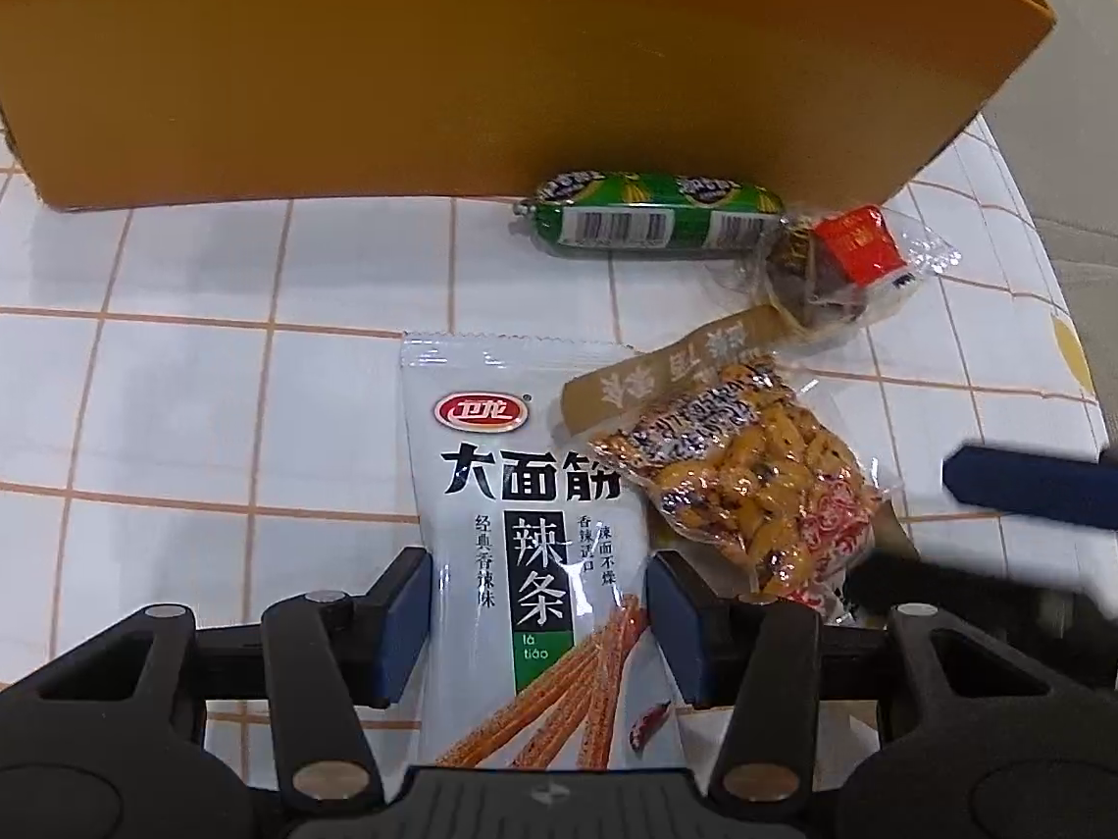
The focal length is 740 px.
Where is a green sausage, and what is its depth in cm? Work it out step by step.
Location: (654, 216)
Edges: (649, 252), (652, 174)
Span in the image = √((652 − 649)² + (252 − 174)²) = 78 px
True span ≈ 2.3 cm
Distance from the camera = focal length × true span / span in the image = 740 × 2.3 / 78 = 21.8 cm
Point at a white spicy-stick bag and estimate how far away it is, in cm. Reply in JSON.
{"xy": [522, 525], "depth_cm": 15.8}
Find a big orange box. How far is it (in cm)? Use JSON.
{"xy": [448, 5], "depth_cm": 14.6}
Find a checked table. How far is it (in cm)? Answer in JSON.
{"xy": [7, 407], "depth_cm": 15.3}
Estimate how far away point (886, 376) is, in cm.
23.6
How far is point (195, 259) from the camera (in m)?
0.184
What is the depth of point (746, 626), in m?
0.108
